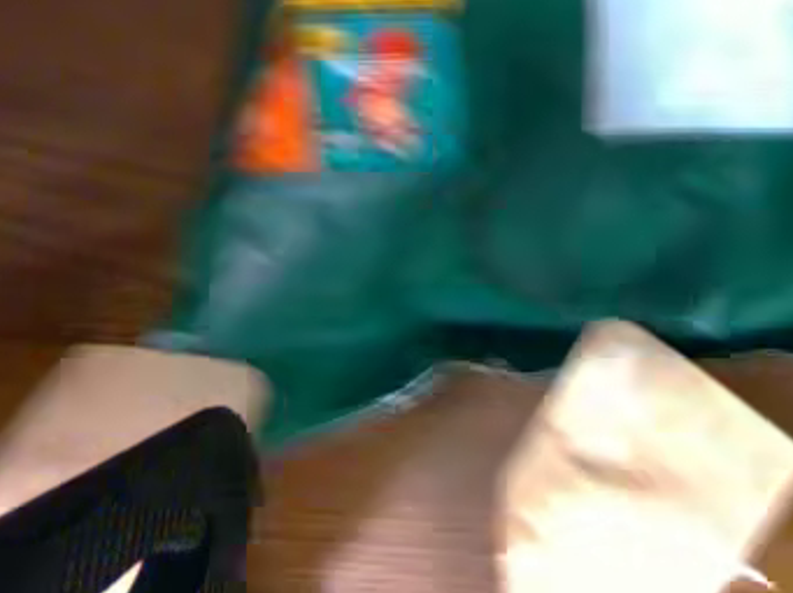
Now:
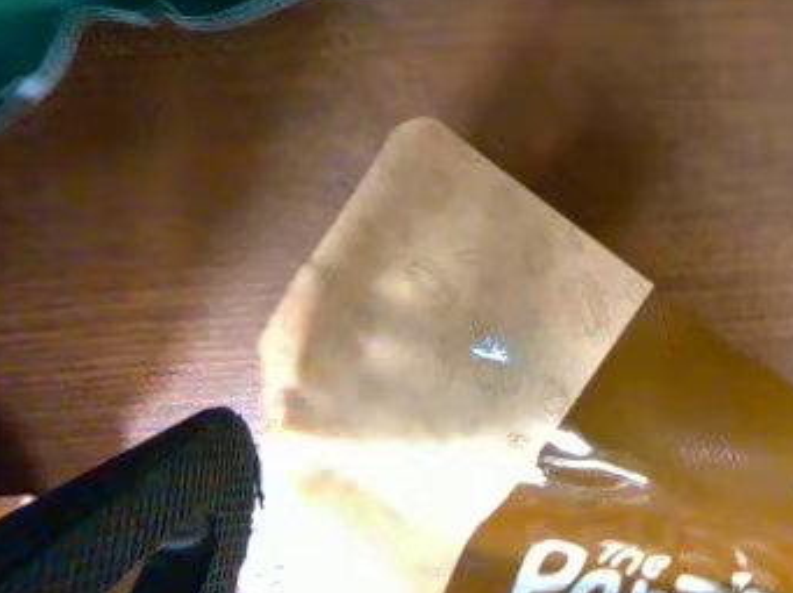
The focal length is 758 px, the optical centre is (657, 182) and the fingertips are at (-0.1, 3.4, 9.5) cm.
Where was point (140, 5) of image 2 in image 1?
[477, 358]
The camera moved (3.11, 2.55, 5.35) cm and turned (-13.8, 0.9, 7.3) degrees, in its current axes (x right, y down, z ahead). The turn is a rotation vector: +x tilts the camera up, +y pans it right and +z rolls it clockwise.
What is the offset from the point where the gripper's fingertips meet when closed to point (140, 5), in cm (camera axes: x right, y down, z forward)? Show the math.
Match in image 1: (477, 358)
Lens distortion: small
With the camera's turn undone = (477, 358) rotated by (13.8, -0.9, -7.3) degrees = (482, 195)
Shift in x = 482 - 140 = 342 px
Pixels from centre = 482 - 657 = -175 px
Depth = (focal length * move right - pixels from centre * move ahead) / shift = (758 * 3.11 - (-175) * 5.35) / 342 = (2357.38 - (-936.25)) / 342 = 3293.63 / 342 = 9.6 cm
Right of the camera = (x - centre x) * depth / focal length = (140 - 657) * 9.6 / 758 = -6.5 cm
Down from the camera = (y - centre y) * depth / focal length = (5 - 182) * 9.6 / 758 = -2.2 cm
From the fingertips = (right, down, depth) - fingertips = (-6.5, -2.2, 9.6) - (-0.1, 3.4, 9.5) = (-6.4, -5.6, 0.1) cm
Between the fingers? no
